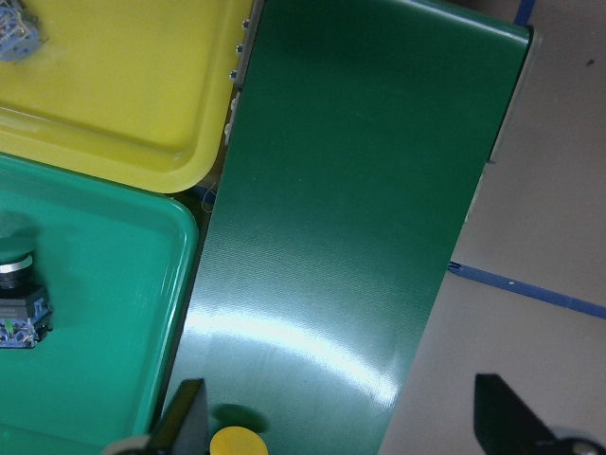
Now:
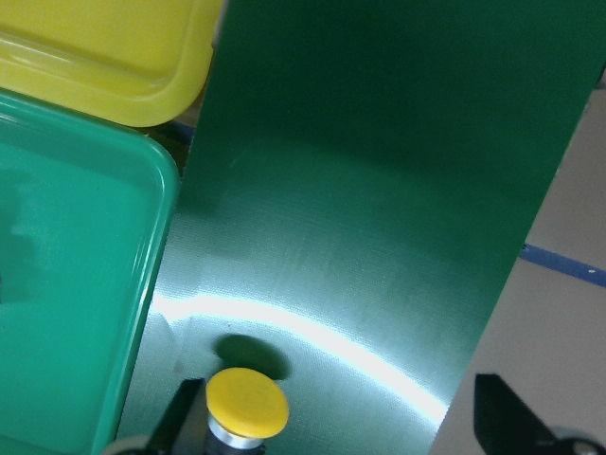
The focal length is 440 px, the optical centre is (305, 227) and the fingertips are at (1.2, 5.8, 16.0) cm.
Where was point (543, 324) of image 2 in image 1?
[478, 325]
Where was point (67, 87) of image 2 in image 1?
[105, 164]
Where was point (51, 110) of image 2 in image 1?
[95, 182]
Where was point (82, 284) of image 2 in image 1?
[120, 310]
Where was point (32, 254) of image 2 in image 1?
[79, 289]
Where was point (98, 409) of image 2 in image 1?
[132, 411]
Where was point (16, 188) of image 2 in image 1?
[66, 238]
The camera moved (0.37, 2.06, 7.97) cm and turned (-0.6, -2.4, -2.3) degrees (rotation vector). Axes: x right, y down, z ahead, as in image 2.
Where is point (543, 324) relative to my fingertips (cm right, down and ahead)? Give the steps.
Same point in image 1: (478, 325)
Lens distortion: small
Corrected for the turn = (478, 325) rotated by (0.6, 2.4, 2.3) degrees = (495, 329)
Disparity in x = 495 - 543 = -48 px
Pixels from centre = 495 - 305 = 190 px
Depth = (focal length × move right - pixels from centre × move ahead) / disparity = (440 × 0.37 - 190 × 7.97) / (-48) = (162.8 - 1514.3) / (-48) = -1351.5 / (-48) = 28.2 cm
Right of the camera = (x - centre x) × depth / focal length = (543 - 305) × 28.2 / 440 = 15.3 cm
Down from the camera = (y - centre y) × depth / focal length = (324 - 227) × 28.2 / 440 = 6.2 cm
Offset = (right, down, depth) - fingertips = (15.3, 6.2, 28.2) - (1.2, 5.8, 16.0) = (14.1, 0.4, 12.2) cm
Would the fingertips close on that exact spot? no
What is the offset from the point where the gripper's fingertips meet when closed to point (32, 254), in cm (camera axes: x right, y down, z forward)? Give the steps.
Same point in image 1: (79, 289)
Lens distortion: small
Corrected for the turn = (79, 289) rotated by (0.6, 2.4, 2.3) degrees = (100, 275)
Disparity in x = 100 - 32 = 68 px
Pixels from centre = 100 - 305 = -205 px
Depth = (focal length × move right - pixels from centre × move ahead) / disparity = (440 × 0.37 - (-205) × 7.97) / 68 = (162.8 - (-1633.85)) / 68 = 1796.65 / 68 = 26.4 cm
Right of the camera = (x - centre x) × depth / focal length = (32 - 305) × 26.4 / 440 = -16.4 cm
Down from the camera = (y - centre y) × depth / focal length = (254 - 227) × 26.4 / 440 = 1.6 cm
Offset = (right, down, depth) - fingertips = (-16.4, 1.6, 26.4) - (1.2, 5.8, 16.0) = (-17.6, -4.2, 10.4) cm
Would the fingertips close on that exact spot? no
